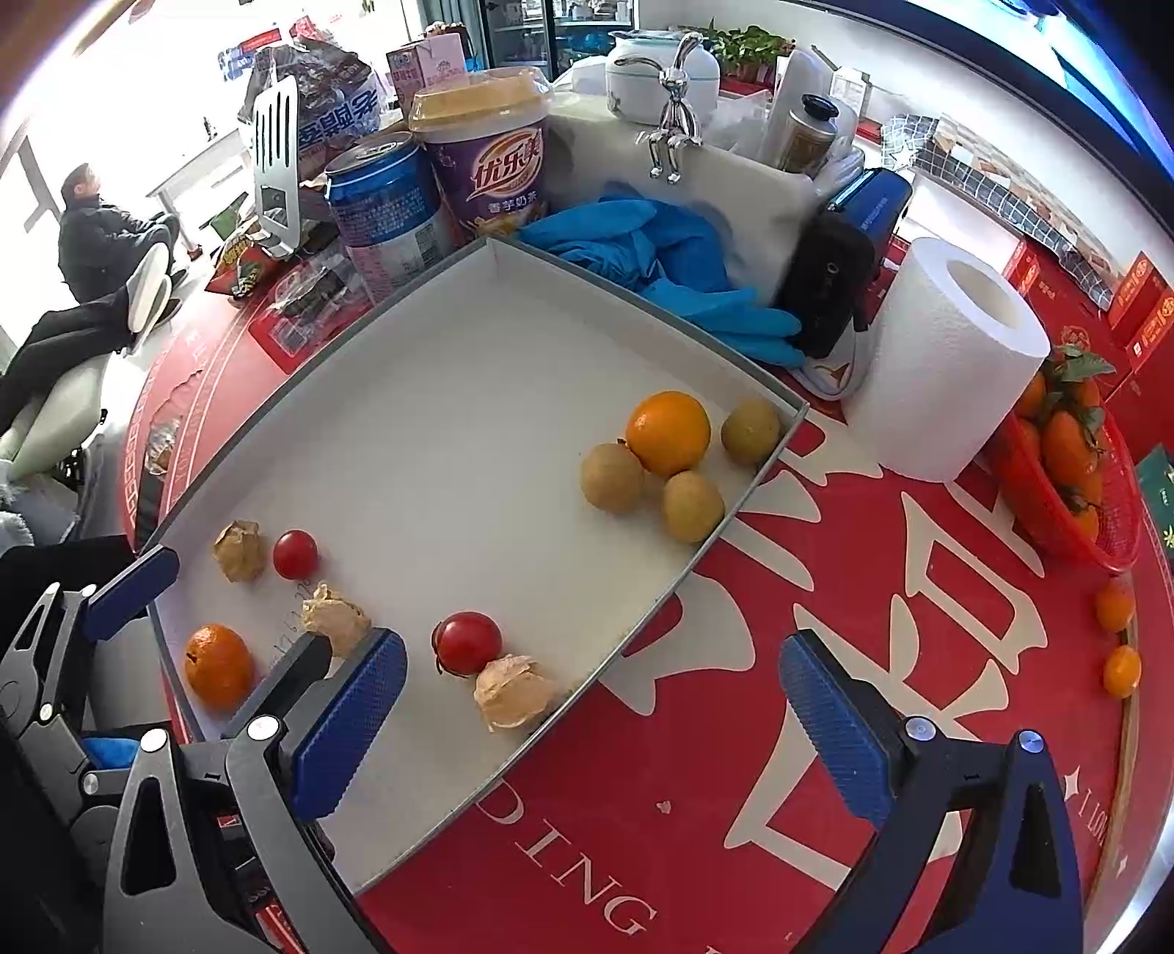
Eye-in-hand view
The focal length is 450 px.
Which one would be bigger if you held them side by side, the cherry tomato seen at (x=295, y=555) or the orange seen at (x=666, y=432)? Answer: The orange.
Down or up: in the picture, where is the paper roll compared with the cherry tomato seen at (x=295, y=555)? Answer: Up.
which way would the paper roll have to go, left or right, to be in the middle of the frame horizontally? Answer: Left.
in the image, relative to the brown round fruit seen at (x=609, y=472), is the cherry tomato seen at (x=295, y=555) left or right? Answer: Left.
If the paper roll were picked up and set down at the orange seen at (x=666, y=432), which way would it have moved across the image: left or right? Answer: Left.
